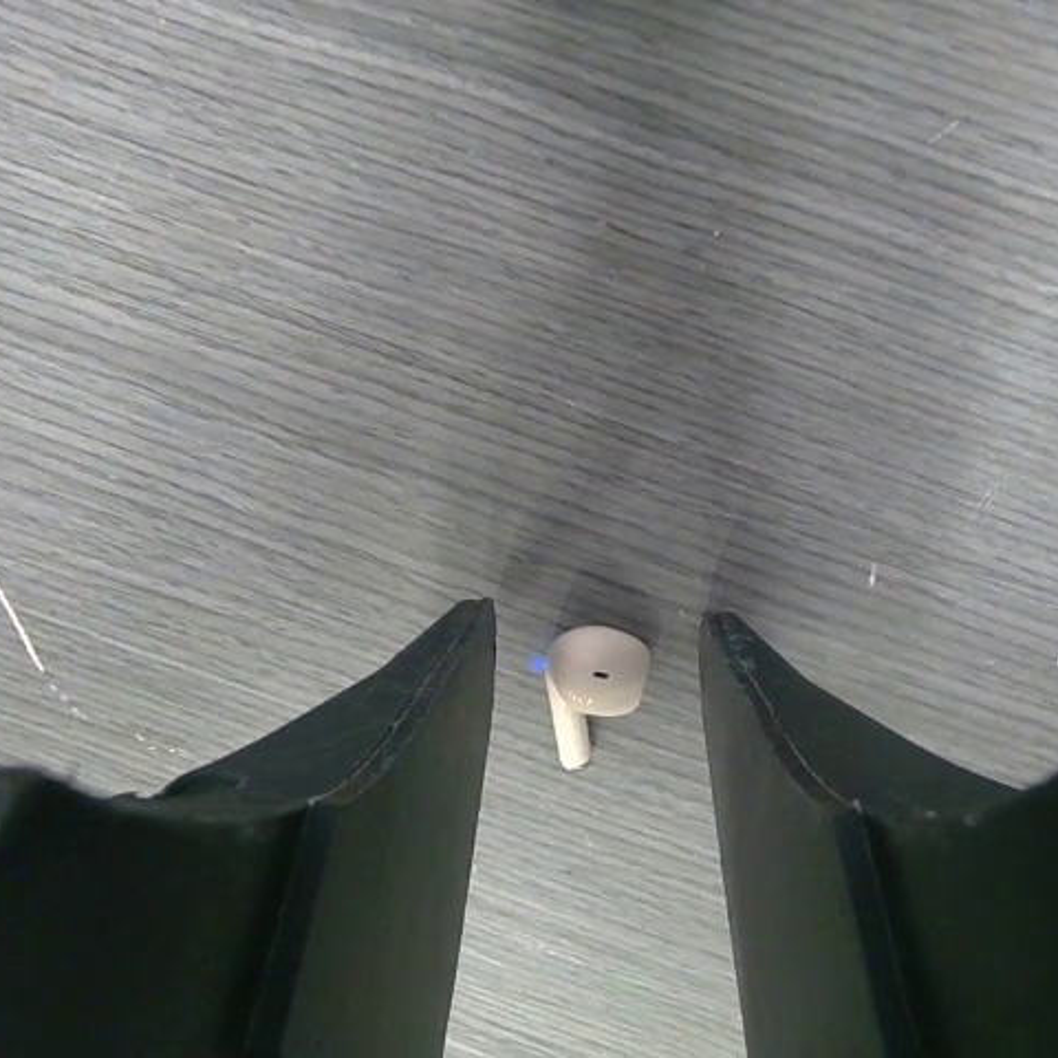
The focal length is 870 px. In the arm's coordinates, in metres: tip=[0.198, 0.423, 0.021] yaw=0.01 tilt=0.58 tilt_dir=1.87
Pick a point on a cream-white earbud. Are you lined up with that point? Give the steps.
Cream-white earbud: at (598, 662)
Going straight down, the gripper lands at: (593, 631)
Error right in the image ≈ 0.001 m
Error up in the image ≈ -0.004 m
Image right, in the arm's axes = (cos(yaw), sin(yaw)) = (cos(0.01), sin(0.01)) = (1.000, 0.010)
Image up, in the arm's axes = (-sin(yaw), cos(yaw)) = (-0.010, 1.000)
Move = error right · image right + error up · image up = 0.001 · (1.000, 0.010) + (-0.004) · (-0.010, 1.000) = (0.001, -0.004) m
New position = tip + move = (0.198, 0.423) + (0.001, -0.004) = (0.199, 0.419) m
Length of the move = √(0.001² + (-0.004)²) = 0.004 m
Lined up (within 0.02 m)? 0.004 < 0.02, so yes
